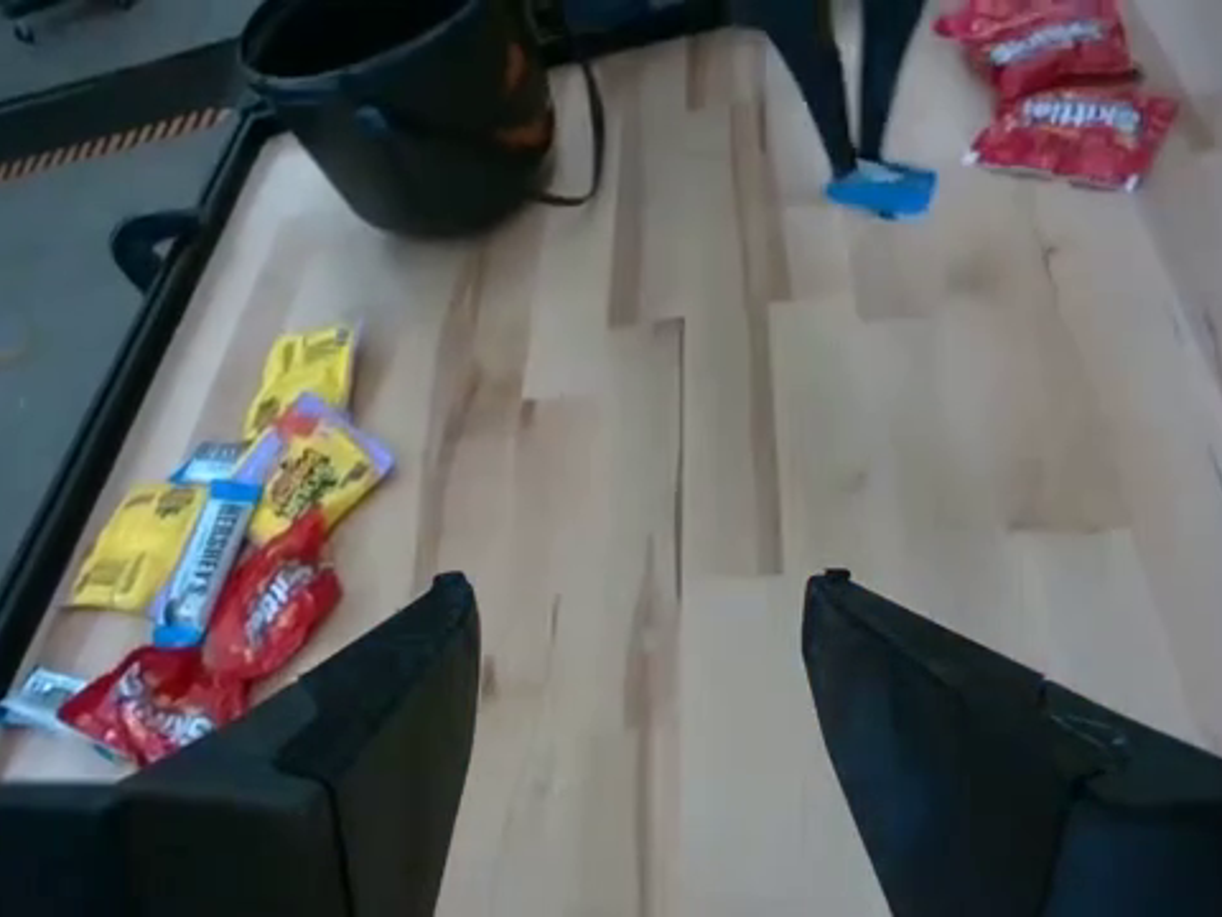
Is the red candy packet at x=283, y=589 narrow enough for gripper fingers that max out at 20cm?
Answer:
yes
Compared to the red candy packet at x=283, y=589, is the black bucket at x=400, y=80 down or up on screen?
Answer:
up
